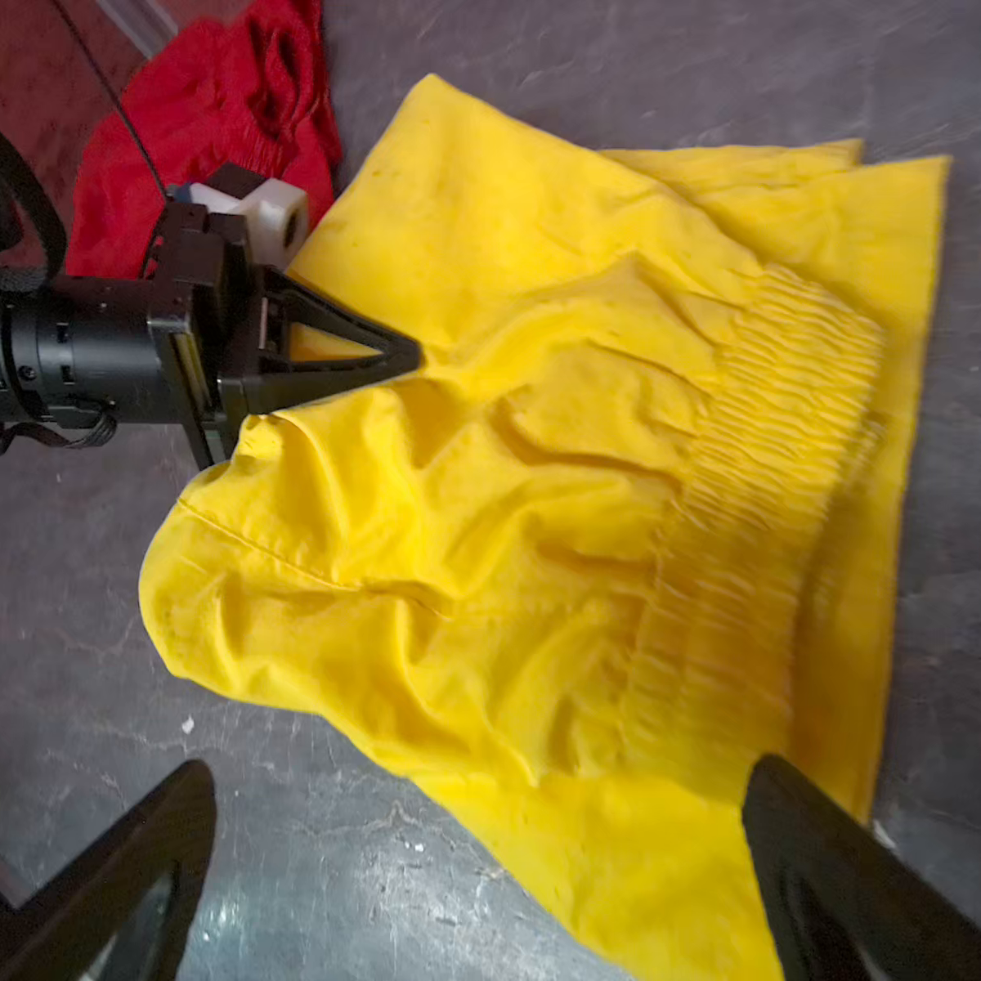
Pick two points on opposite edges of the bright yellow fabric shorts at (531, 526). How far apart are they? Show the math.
Physical size ≈ 26.1 cm
Edges: (200, 475), (893, 582)
Size in pixels = √((893 - 200)² + (582 - 475)²) = 701 px
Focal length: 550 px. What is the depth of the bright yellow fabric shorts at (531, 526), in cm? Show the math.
Depth = focal length · physical size / size in pixels = 550 · 26.1 / 701 = 20.5 cm
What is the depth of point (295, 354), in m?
0.244
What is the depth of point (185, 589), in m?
0.213
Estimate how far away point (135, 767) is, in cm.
31.7
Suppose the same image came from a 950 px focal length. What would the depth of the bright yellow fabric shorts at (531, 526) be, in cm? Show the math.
Depth = focal length · physical size / size in pixels = 950 · 26.1 / 701 = 35.4 cm
